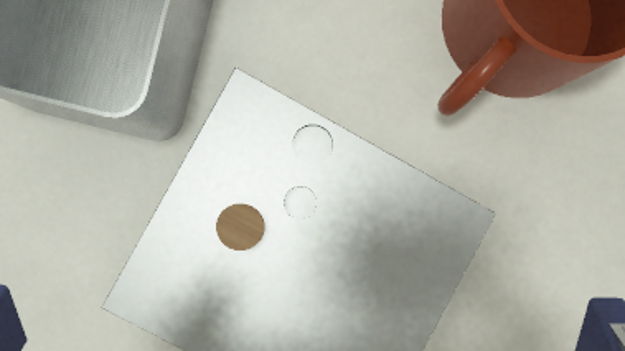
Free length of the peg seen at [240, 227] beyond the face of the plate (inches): 0.3 inches
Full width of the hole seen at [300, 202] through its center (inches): 0.7 inches
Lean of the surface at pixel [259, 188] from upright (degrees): 90°
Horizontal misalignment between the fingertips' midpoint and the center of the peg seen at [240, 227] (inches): 1.3 inches
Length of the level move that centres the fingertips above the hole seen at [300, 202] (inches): 1.0 inches
